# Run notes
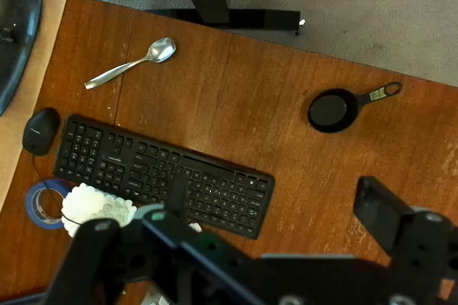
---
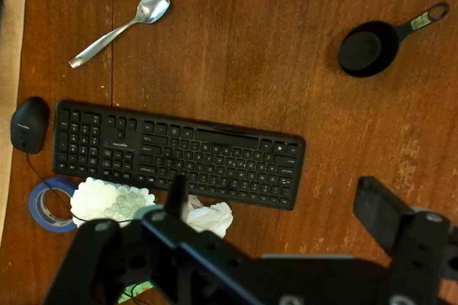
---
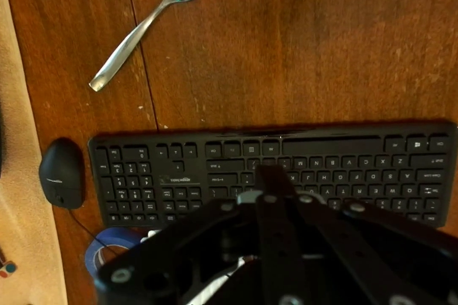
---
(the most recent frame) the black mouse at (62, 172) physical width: 0.059 meters.
